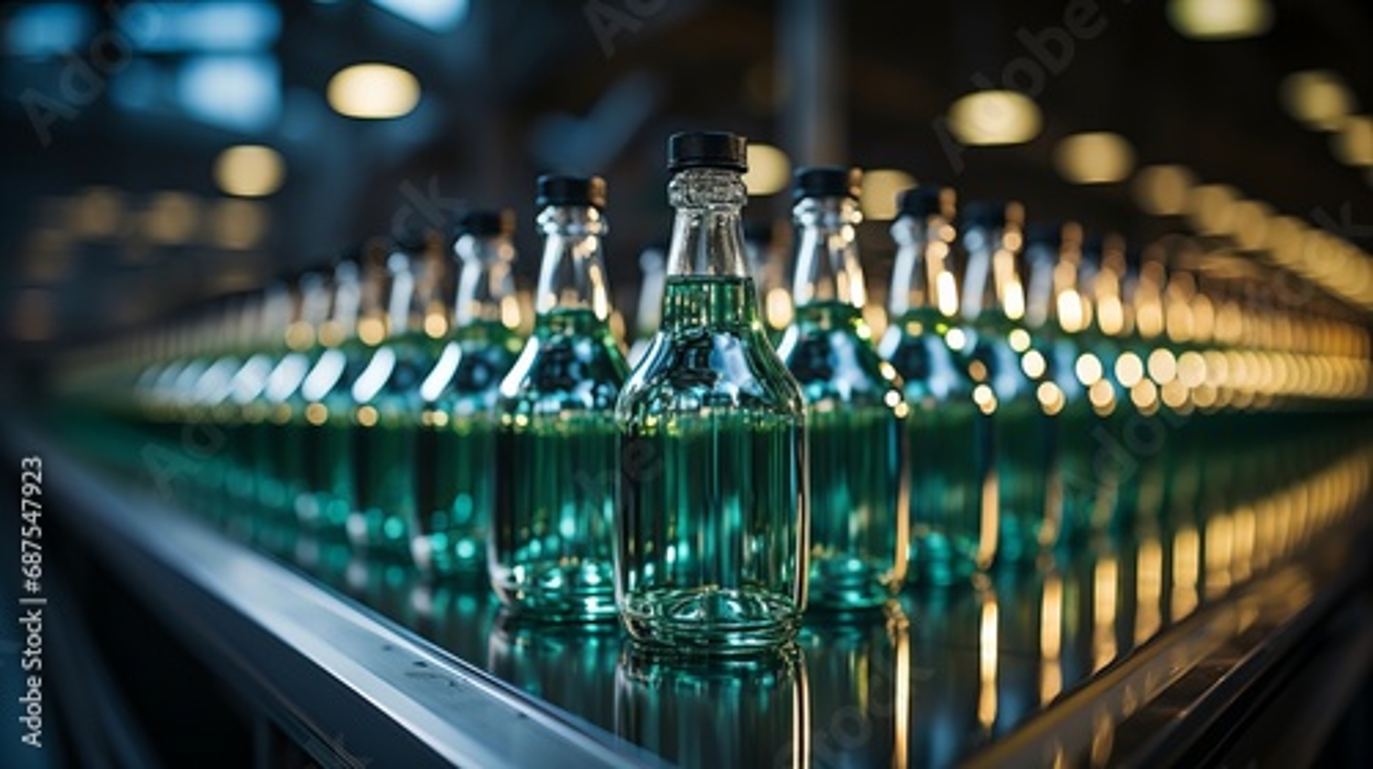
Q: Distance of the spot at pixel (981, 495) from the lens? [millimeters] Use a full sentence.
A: The camera is separated from the spot at pixel (981, 495) by 1249 mm.
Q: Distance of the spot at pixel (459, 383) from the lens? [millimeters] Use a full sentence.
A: The camera is separated from the spot at pixel (459, 383) by 1281 mm.
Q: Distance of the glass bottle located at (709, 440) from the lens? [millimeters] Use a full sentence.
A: The camera is separated from the glass bottle located at (709, 440) by 976 mm.
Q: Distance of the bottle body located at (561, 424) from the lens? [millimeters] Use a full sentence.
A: The camera is separated from the bottle body located at (561, 424) by 1116 mm.
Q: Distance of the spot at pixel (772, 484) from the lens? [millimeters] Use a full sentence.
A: The camera is separated from the spot at pixel (772, 484) by 982 mm.
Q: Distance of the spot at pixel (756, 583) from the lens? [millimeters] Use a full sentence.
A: The camera is separated from the spot at pixel (756, 583) by 986 mm.
